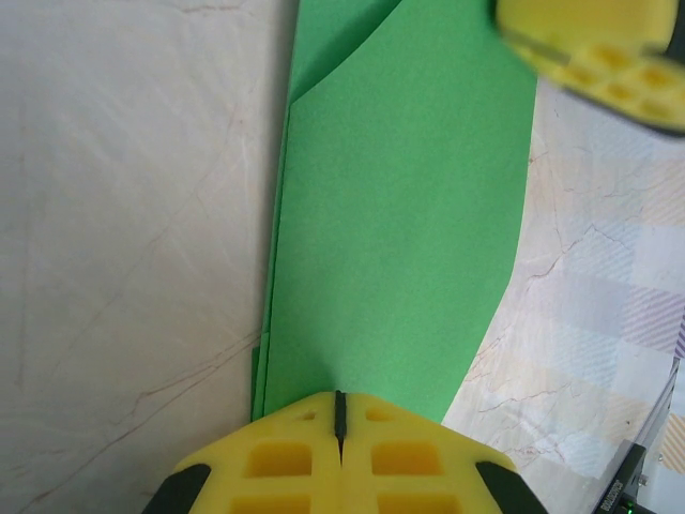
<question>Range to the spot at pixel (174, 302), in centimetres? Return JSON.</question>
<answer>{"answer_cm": 6.5}</answer>
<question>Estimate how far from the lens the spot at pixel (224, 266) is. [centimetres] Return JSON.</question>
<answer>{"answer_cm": 7.0}</answer>
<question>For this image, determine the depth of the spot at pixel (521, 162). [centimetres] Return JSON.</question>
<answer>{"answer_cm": 13.4}</answer>
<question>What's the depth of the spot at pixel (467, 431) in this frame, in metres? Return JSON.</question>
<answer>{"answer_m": 0.147}</answer>
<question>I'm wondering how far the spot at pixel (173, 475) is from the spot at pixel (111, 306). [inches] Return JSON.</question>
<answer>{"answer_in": 1.0}</answer>
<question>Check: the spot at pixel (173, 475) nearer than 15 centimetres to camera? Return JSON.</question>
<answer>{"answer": true}</answer>
